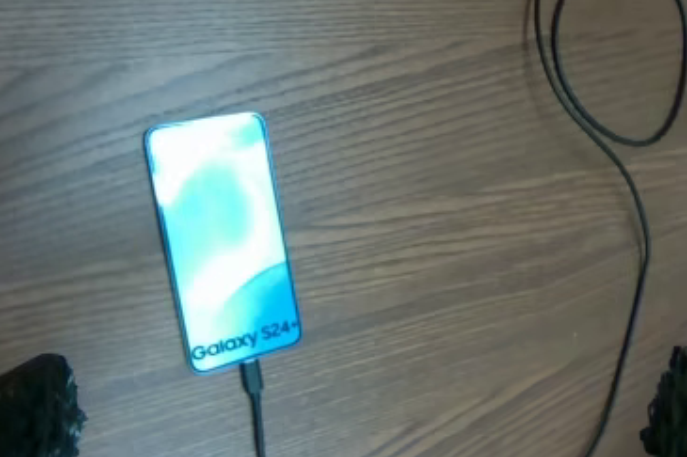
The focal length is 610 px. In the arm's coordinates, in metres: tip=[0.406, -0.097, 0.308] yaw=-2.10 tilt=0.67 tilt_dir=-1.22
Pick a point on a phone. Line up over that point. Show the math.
Phone: at (209, 153)
Where the gripper would land: (141, 247)
Gap right in the picture ≈ 0.038 m
Gap up in the picture ≈ 0.059 m
Picture right, in the arm's axes = (cos(yaw), sin(yaw)) = (cos(-2.10), sin(-2.10)) = (-0.505, -0.863)
Picture up, in the arm's axes = (-sin(yaw), cos(yaw)) = (0.863, -0.505)
Move = gap right × picture right + gap up × picture up = 0.038 × (-0.505, -0.863) + 0.059 × (0.863, -0.505) = (0.032, -0.063) m
Goal = tip + move = (0.406, -0.097) + (0.032, -0.063) = (0.438, -0.160) m
Length of the move = √(0.032² + (-0.063)²) = 0.071 m
Already lined up (within 0.02 m)? 0.071 ≥ 0.02, so no
